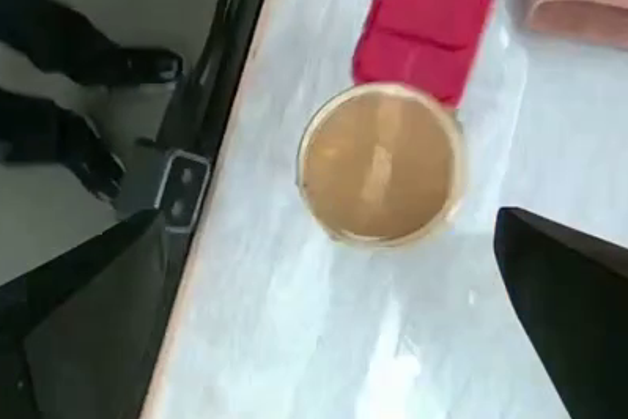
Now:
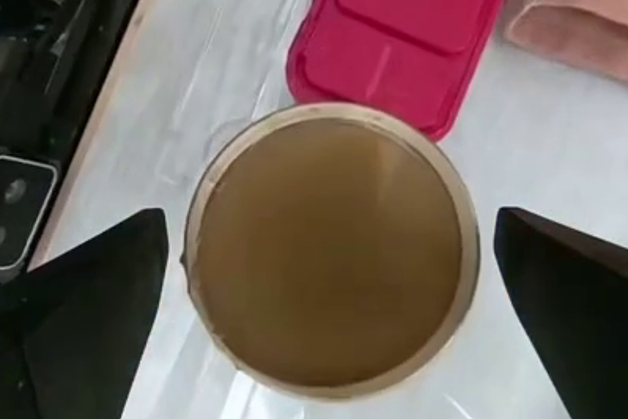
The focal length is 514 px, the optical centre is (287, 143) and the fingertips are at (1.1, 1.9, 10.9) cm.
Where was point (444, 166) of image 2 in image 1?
[444, 113]
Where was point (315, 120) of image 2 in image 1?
[365, 95]
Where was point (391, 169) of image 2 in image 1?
[412, 119]
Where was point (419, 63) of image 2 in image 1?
[436, 57]
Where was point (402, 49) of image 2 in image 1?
[424, 49]
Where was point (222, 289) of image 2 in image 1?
[321, 193]
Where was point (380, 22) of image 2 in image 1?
[408, 34]
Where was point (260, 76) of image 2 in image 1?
[341, 85]
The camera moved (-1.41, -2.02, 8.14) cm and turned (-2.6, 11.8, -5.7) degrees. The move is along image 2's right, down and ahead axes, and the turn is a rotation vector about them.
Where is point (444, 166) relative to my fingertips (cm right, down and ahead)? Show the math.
In image 1: (444, 113)
Lens distortion: small
Corrected for the turn = (444, 113) rotated by (2.6, -11.8, 5.7) degrees = (337, 101)
Disparity in x = 337 - 444 = -107 px
Pixels from centre = 337 - 287 = 50 px
Depth = (focal length * move right - pixels from centre * move ahead) / disparity = (514 * (-1.41) - 50 * 8.14) / (-107) = (-724.74 - 407) / (-107) = -1131.74 / (-107) = 10.6 cm
Right of the camera = (x - centre x) * depth / focal length = (444 - 287) * 10.6 / 514 = 3.2 cm
Down from the camera = (y - centre y) * depth / focal length = (166 - 143) * 10.6 / 514 = 0.5 cm
From the fingertips = (right, down, depth) - fingertips = (3.2, 0.5, 10.6) - (1.1, 1.9, 10.9) = (2.1, -1.4, -0.3) cm
Between the fingers? maybe
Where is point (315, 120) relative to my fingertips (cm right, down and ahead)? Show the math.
In image 1: (365, 95)
Lens distortion: small
Corrected for the turn = (365, 95) rotated by (2.6, -11.8, 5.7) degrees = (264, 75)
Disparity in x = 264 - 315 = -51 px
Pixels from centre = 264 - 287 = -23 px
Depth = (focal length * move right - pixels from centre * move ahead) / disparity = (514 * (-1.41) - (-23) * 8.14) / (-51) = (-724.74 - (-187.22)) / (-51) = -537.52 / (-51) = 10.5 cm
Right of the camera = (x - centre x) * depth / focal length = (315 - 287) * 10.5 / 514 = 0.6 cm
Down from the camera = (y - centre y) * depth / focal length = (120 - 143) * 10.5 / 514 = -0.5 cm
From the fingertips = (right, down, depth) - fingertips = (0.6, -0.5, 10.5) - (1.1, 1.9, 10.9) = (-0.5, -2.4, -0.4) cm
Between the fingers? no
